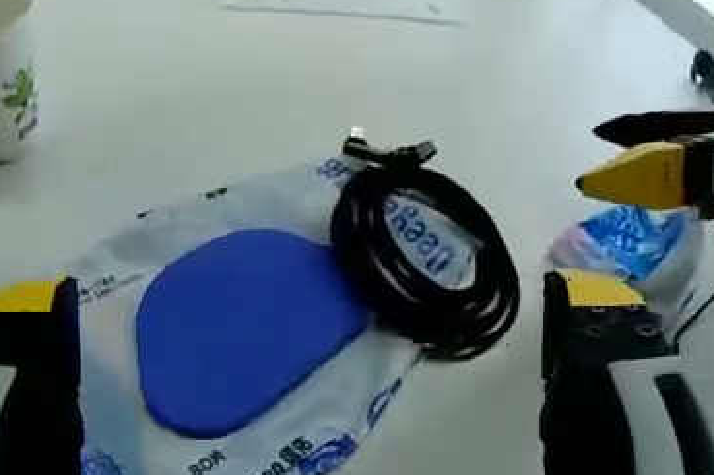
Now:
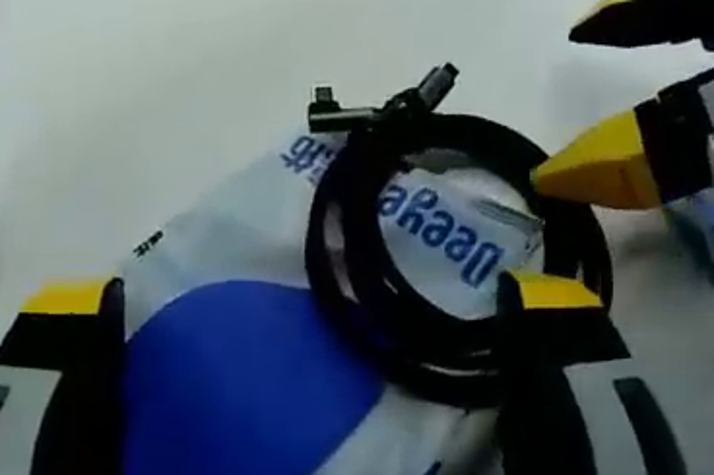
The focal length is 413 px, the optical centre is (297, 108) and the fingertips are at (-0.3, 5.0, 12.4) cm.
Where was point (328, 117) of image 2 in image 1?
[359, 147]
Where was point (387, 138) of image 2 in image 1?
[388, 174]
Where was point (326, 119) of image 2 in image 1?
[357, 148]
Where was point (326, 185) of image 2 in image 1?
[349, 191]
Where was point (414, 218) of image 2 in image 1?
[401, 221]
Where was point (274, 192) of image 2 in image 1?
[309, 187]
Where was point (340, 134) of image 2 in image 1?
[361, 162]
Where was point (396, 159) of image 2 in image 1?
[393, 188]
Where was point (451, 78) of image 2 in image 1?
[435, 149]
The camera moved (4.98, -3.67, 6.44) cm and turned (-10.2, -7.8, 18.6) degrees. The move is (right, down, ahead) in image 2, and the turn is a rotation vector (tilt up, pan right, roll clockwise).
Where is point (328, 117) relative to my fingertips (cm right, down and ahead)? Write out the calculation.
Match in image 1: (359, 147)
Lens distortion: small
With the camera's turn undone = (359, 147) rotated by (10.2, 7.8, -18.6) degrees = (415, 43)
Disparity in x = 415 − 328 = 87 px
Pixels from centre = 415 − 297 = 118 px
Depth = (focal length × move right − pixels from centre × move ahead) ÷ disparity = (413 × 4.98 − 118 × 6.44) ÷ 87 = (2056.74 − 759.92) ÷ 87 = 1296.82 ÷ 87 = 14.9 cm
Right of the camera = (x − centre x) × depth ÷ focal length = (328 − 297) × 14.9 ÷ 413 = 1.1 cm
Down from the camera = (y − centre y) × depth ÷ focal length = (117 − 108) × 14.9 ÷ 413 = 0.3 cm
From the fingertips = (right, down, depth) − fingertips = (1.1, 0.3, 14.9) − (-0.3, 5.0, 12.4) = (1.4, -4.7, 2.5) cm
Between the fingers? no
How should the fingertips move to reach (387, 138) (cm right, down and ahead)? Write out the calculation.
Match in image 1: (388, 174)
Lens distortion: small
With the camera's turn undone = (388, 174) rotated by (10.2, 7.8, -18.6) degrees = (453, 59)
Disparity in y = 59 − 138 = -79 px
Pixels from centre = 59 − 108 = -49 px
Depth = (focal length × move down − pixels from centre × move ahead) ÷ disparity = (413 × (-3.67) − (-49) × 6.44) ÷ (-79) = (-1515.71 − (-315.56)) ÷ (-79) = -1200.15 ÷ (-79) = 15.2 cm
Right of the camera = (x − centre x) × depth ÷ focal length = (387 − 297) × 15.2 ÷ 413 = 3.3 cm
Down from the camera = (y − centre y) × depth ÷ focal length = (138 − 108) × 15.2 ÷ 413 = 1.1 cm
From the fingertips = (right, down, depth) − fingertips = (3.3, 1.1, 15.2) − (-0.3, 5.0, 12.4) = (3.6, -3.9, 2.8) cm
Between the fingers? no
